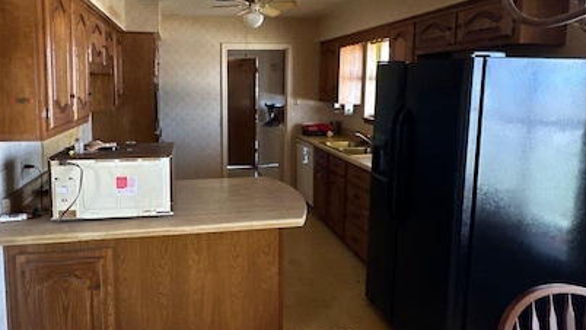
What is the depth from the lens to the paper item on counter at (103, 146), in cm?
213.7
